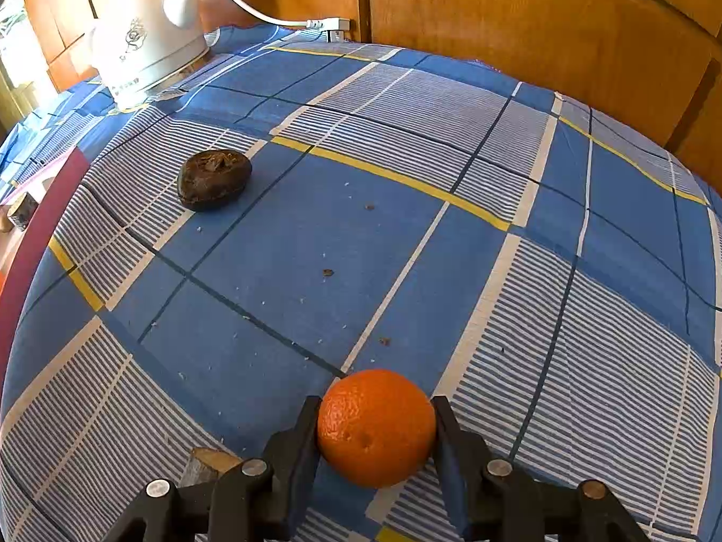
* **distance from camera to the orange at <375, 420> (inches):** 3.5
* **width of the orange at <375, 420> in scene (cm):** 3.7
